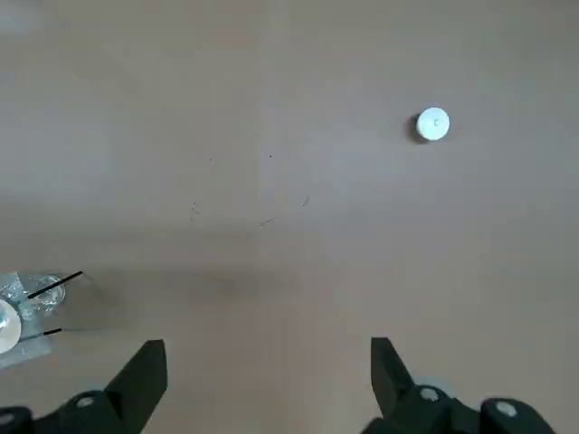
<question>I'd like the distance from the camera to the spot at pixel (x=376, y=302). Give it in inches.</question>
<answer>24.4 in</answer>
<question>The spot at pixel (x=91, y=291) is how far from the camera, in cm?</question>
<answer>62.7 cm</answer>
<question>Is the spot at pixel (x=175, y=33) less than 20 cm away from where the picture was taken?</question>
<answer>no</answer>
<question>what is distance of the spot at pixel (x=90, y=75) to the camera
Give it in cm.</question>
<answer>59.4 cm</answer>
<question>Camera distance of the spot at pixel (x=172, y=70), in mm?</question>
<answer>592 mm</answer>
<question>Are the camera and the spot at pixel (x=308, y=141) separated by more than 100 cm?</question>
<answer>no</answer>
